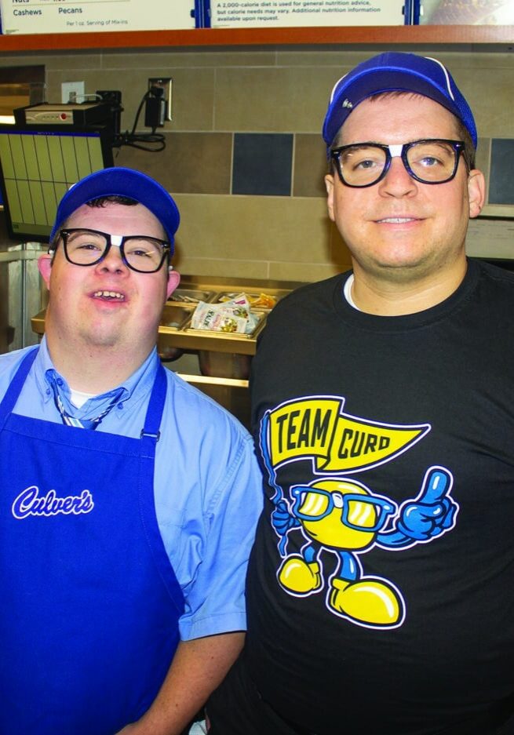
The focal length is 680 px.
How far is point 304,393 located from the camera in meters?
1.19

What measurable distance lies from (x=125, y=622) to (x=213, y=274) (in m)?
1.87

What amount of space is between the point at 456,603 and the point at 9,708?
0.75m

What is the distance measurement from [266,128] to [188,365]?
996 mm

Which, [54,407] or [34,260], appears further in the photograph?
[34,260]

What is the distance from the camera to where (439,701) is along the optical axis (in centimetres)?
106

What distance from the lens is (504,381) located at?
1058mm

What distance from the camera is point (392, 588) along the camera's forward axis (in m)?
1.05

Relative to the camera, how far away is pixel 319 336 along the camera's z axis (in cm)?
124

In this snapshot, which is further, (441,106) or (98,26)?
(98,26)

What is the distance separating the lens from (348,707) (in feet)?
3.61

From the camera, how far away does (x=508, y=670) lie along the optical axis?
1.07m

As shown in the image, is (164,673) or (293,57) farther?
(293,57)

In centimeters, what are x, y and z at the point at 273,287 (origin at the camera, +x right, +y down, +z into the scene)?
(7, -33, 276)

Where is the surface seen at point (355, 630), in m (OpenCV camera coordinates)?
(0.16, 0.42, 1.08)

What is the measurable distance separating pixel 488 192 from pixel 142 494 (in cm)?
198

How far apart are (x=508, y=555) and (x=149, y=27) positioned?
204 centimetres

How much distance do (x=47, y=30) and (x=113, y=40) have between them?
0.27 metres

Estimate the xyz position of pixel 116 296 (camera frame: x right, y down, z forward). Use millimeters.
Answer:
(-243, -124, 1174)

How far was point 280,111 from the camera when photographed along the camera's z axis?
266cm

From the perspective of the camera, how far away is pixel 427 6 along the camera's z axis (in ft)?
6.85
